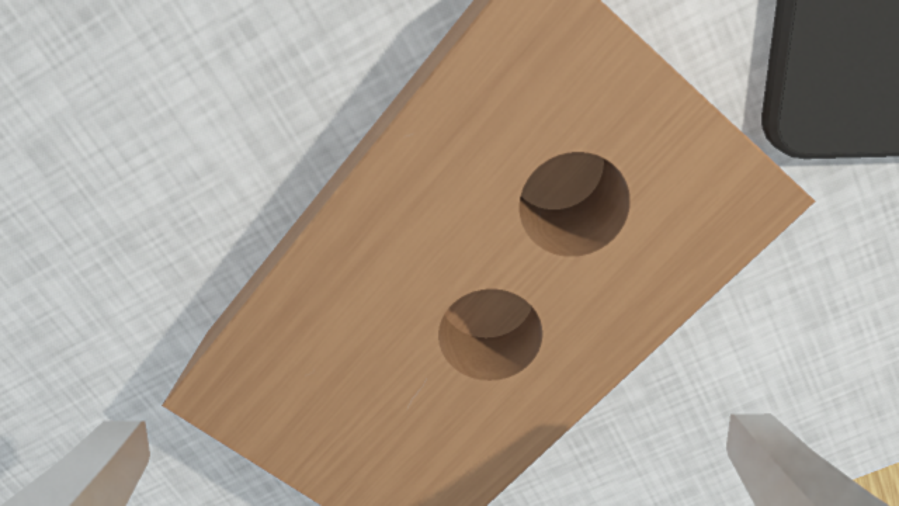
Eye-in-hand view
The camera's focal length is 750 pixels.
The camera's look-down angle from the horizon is 67 degrees.
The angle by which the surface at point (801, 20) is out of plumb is 89 degrees.
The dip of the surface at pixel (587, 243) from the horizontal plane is 90 degrees.
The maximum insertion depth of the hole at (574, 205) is 3.1 cm.
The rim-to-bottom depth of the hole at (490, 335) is 2.1 cm.
